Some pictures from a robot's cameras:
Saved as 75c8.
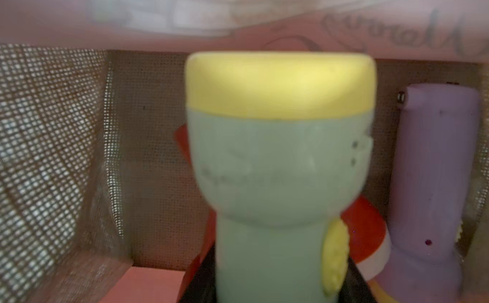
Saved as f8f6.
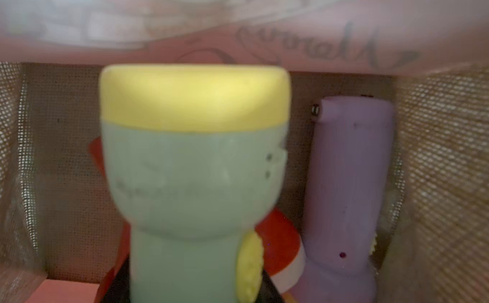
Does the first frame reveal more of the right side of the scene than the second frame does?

no

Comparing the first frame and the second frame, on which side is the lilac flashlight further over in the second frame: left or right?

left

